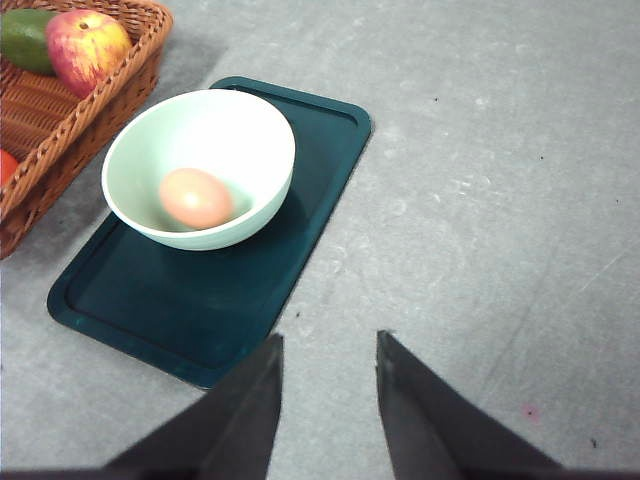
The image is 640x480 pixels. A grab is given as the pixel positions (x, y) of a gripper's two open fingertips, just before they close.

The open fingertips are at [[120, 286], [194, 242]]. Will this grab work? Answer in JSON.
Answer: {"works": false, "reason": "off_balance"}

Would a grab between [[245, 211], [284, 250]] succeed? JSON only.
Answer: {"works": true}

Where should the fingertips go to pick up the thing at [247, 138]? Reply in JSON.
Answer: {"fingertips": [[207, 189], [307, 149]]}

